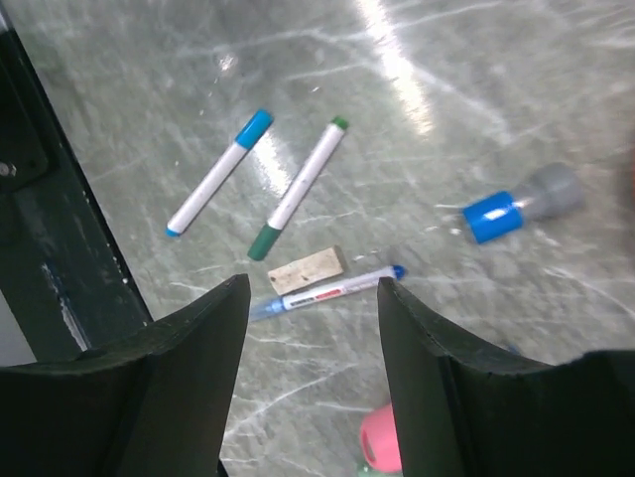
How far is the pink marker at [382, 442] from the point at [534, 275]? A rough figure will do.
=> 0.16 m
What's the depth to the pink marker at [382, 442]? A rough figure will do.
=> 0.27 m
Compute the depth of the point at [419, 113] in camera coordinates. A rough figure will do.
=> 0.27 m
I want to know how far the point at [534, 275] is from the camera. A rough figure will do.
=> 0.27 m
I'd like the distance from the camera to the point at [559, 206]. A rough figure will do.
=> 0.24 m
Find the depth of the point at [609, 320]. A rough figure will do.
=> 0.27 m
